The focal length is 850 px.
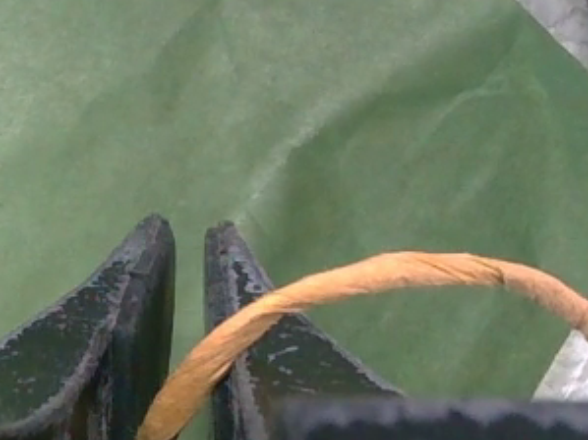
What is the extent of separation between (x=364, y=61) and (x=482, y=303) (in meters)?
0.111

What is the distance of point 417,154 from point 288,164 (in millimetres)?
57

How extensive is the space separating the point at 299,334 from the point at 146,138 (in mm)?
248

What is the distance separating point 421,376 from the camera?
355mm

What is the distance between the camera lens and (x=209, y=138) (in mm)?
335

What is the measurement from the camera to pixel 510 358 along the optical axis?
1.191ft

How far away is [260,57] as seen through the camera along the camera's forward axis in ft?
1.120

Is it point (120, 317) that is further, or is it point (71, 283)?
point (71, 283)

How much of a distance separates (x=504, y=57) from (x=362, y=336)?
13.3 cm

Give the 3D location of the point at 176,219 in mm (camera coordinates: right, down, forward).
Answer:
(-46, -1, 329)

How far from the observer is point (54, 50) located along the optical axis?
1.051 feet

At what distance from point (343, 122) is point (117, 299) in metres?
0.256

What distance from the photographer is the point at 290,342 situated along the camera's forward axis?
9.1 centimetres

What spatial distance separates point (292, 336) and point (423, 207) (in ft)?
0.894

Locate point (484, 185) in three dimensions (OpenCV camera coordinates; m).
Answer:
(0.080, -0.015, 0.366)

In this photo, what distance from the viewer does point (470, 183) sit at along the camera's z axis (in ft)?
1.196

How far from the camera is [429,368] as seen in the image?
0.356 meters

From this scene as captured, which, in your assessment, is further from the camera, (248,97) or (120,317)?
(248,97)

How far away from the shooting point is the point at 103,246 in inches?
12.73

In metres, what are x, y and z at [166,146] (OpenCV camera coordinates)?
(-0.051, -0.029, 0.331)
